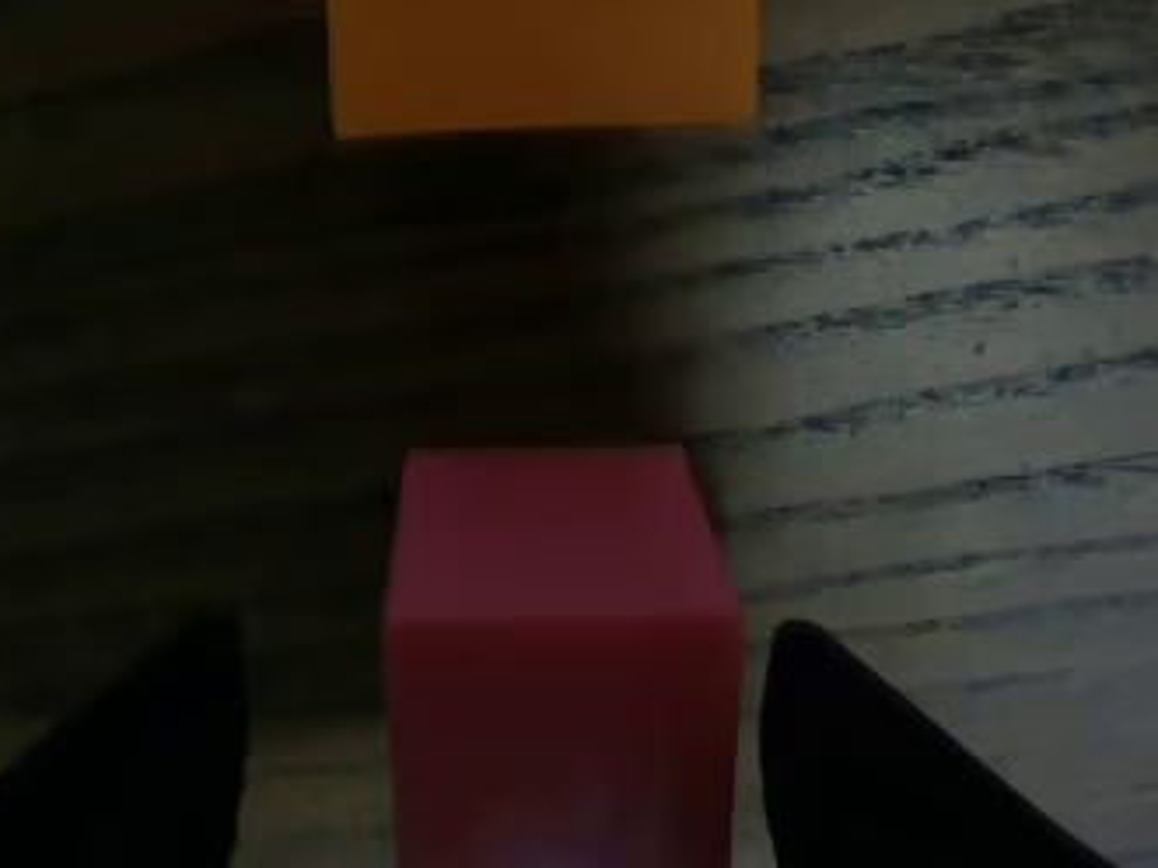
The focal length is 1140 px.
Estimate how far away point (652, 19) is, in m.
0.067
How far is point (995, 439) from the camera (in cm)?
10.4
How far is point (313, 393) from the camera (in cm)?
10.2
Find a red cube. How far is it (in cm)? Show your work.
Position in the image: (565, 603)
Opposite edges: (386, 673), (739, 667)
Size in the image = sqrt((739 - 386)^2 + (673 - 667)^2) = 353 px
Actual size ≈ 2.5 cm
Depth = focal length * actual size / size in the image = 1140 * 2.5 / 353 = 8.1 cm
